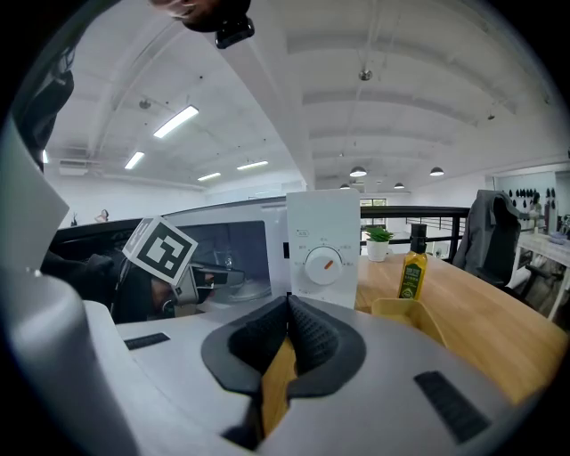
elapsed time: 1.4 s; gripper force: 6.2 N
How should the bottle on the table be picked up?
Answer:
Grip its body firmly and keep it upright.
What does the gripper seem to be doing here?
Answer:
It seems to be working at a microwave, perhaps to open or close its door.
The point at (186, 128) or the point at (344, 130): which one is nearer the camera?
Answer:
The point at (186, 128).
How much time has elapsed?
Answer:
1.4 s
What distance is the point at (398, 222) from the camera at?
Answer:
Approx. 20.1 ft.
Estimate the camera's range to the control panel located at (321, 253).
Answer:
Approx. 0.5 ft.
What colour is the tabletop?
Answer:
The tabletop is a light wood brown.
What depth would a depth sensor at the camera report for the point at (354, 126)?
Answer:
Approx. 11.4 ft.
